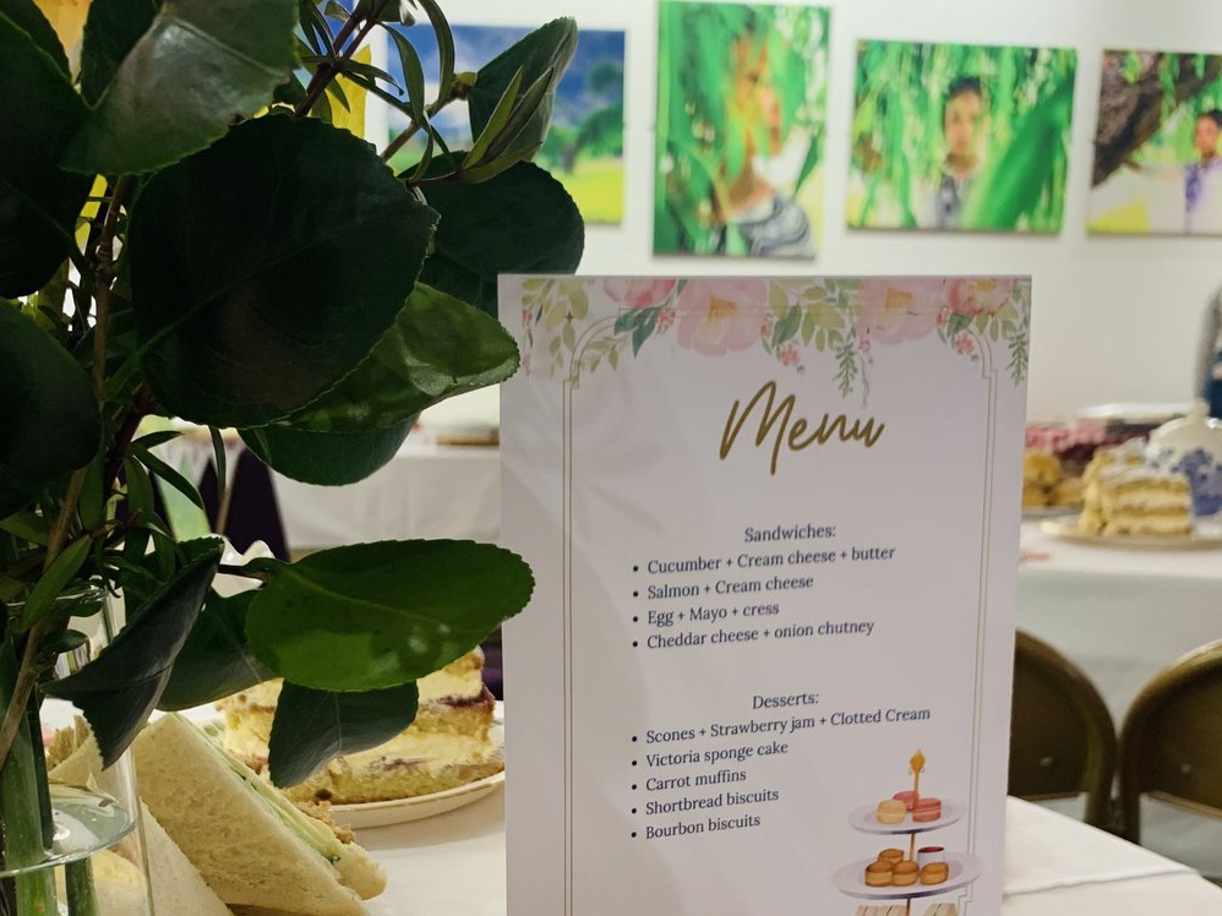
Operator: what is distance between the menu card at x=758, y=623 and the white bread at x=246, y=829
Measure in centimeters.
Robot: 16.1 centimeters or so.
